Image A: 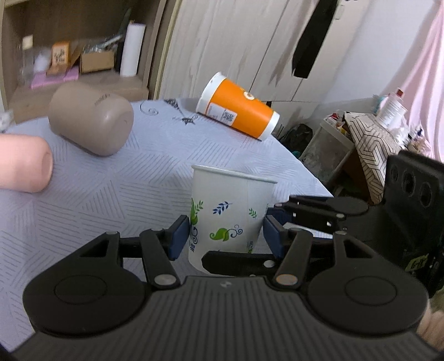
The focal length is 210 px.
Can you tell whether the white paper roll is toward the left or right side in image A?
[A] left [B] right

[A]

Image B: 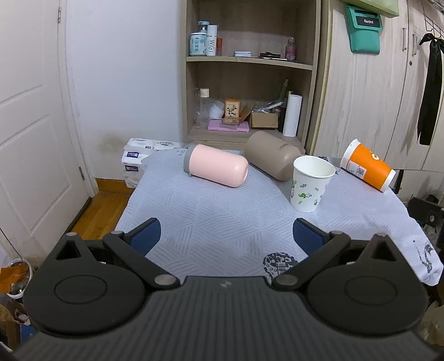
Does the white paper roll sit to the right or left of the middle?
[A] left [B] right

[B]

